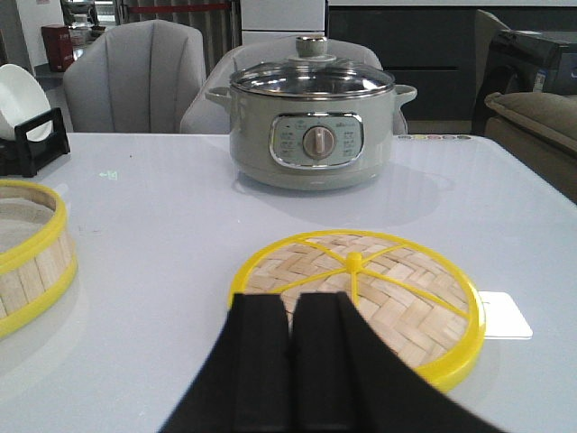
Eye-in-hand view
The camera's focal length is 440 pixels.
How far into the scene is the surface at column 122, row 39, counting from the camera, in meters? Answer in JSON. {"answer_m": 1.489}
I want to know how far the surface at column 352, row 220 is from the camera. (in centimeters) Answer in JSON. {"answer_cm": 55.0}
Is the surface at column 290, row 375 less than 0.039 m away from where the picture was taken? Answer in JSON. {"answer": false}
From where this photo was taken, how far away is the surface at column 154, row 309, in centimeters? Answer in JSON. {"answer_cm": 39.7}
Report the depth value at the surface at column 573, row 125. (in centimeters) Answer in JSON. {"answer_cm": 121.8}
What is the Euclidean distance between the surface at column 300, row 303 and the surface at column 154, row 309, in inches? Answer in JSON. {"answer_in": 12.6}
